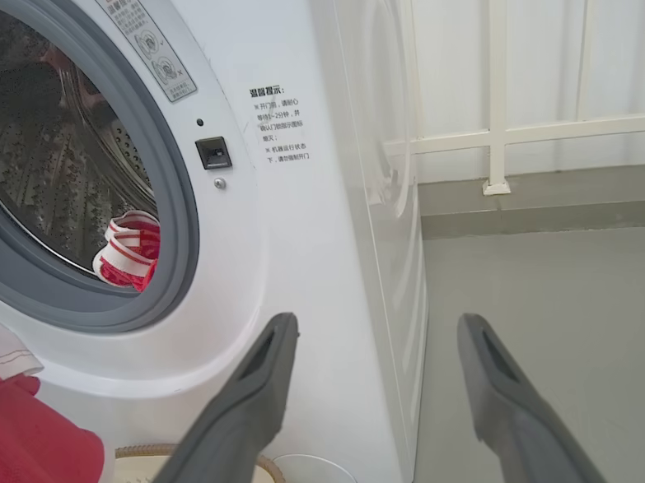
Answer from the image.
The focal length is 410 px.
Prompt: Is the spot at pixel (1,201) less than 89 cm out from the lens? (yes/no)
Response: yes

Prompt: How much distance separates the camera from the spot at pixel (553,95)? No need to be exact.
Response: approximately 109 cm

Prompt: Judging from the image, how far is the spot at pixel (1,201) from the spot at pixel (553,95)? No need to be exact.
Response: approximately 121 cm

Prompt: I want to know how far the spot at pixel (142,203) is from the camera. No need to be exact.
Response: approximately 82 cm

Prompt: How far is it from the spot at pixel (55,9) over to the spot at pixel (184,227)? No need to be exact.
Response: approximately 17 cm

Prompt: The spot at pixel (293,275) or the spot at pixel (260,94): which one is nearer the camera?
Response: the spot at pixel (260,94)

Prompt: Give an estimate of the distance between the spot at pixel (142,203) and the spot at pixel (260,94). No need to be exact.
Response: approximately 63 cm

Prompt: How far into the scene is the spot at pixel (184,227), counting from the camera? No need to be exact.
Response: approximately 35 cm

